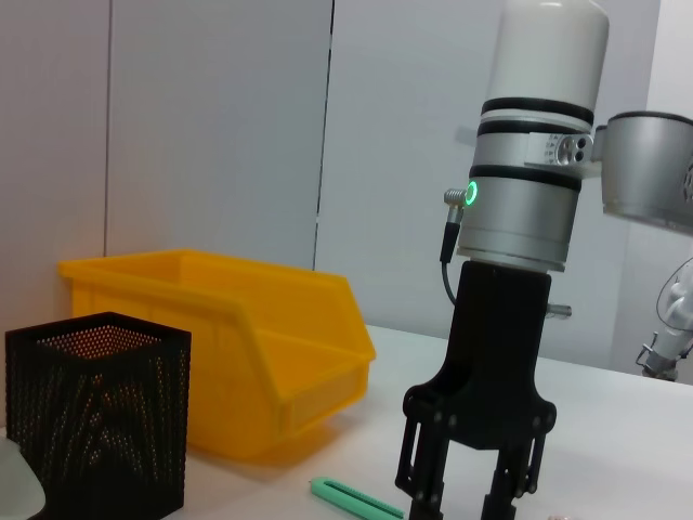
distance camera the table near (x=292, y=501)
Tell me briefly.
About 42.4 cm.
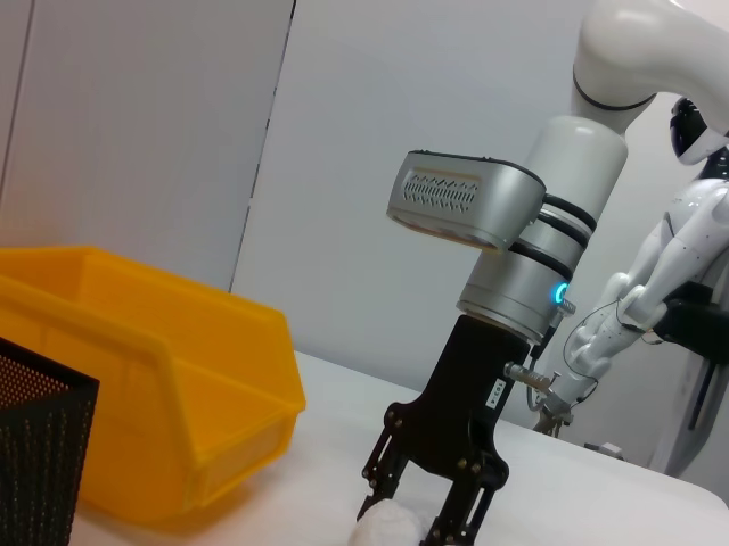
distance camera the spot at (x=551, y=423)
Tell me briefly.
About 208.9 cm.
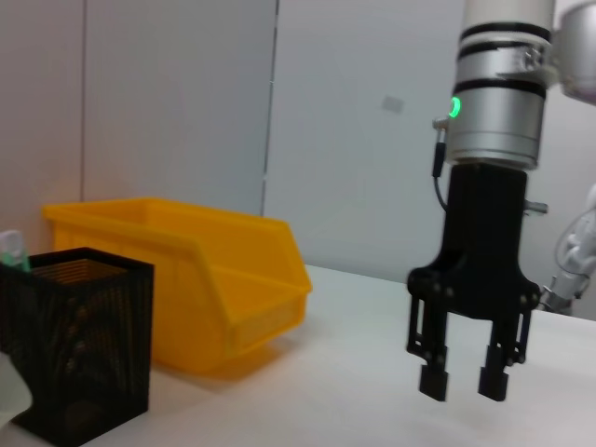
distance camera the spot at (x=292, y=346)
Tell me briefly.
About 56.5 cm.
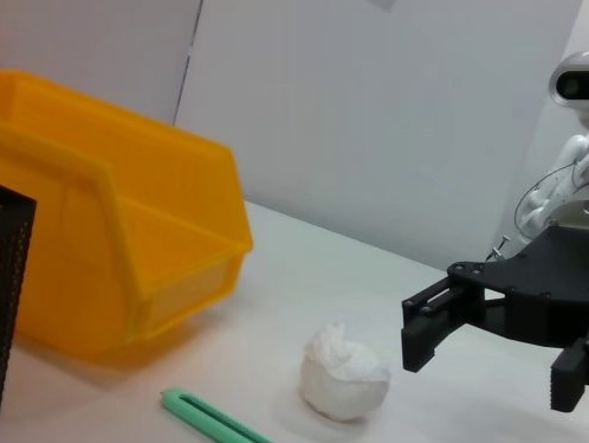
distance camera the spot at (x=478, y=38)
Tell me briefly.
About 78.5 cm.
